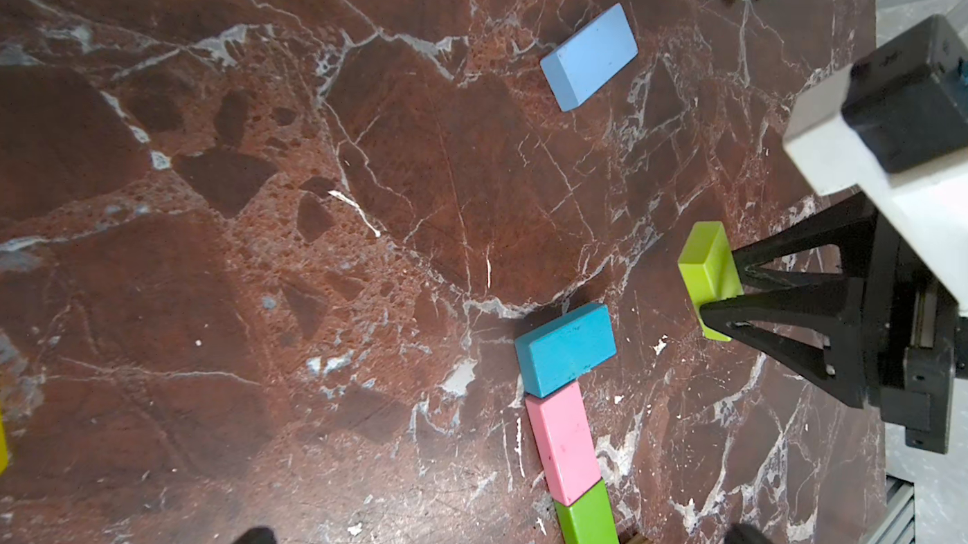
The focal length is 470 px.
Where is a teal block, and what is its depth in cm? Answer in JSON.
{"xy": [563, 347], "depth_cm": 25.4}
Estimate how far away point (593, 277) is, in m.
0.285
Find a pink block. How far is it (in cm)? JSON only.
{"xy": [563, 449], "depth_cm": 25.7}
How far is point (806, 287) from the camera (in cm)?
21.1
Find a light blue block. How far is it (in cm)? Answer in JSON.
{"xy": [590, 56], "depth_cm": 25.7}
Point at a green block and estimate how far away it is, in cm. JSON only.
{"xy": [590, 538], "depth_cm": 27.1}
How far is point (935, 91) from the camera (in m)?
0.133
